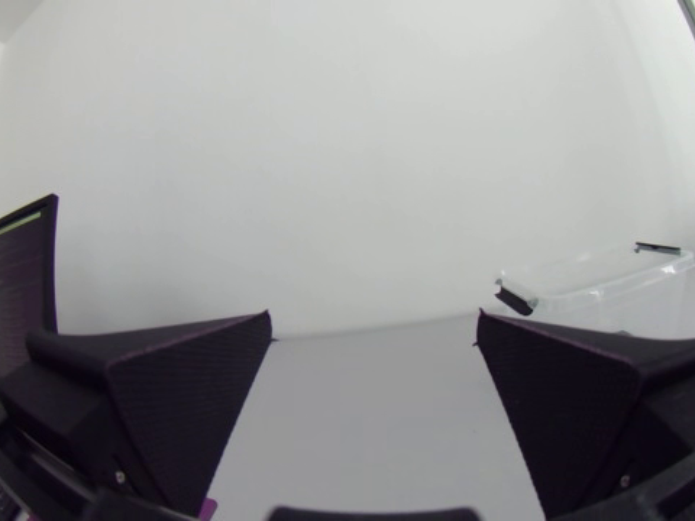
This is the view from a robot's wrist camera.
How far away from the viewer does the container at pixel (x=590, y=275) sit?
43.9 centimeters.
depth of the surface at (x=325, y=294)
82.5 centimeters.
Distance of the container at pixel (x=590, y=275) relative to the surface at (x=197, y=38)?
116.8 centimeters.
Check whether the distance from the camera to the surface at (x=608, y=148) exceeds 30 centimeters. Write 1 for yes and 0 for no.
1
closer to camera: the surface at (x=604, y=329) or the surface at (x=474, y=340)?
The surface at (x=604, y=329).
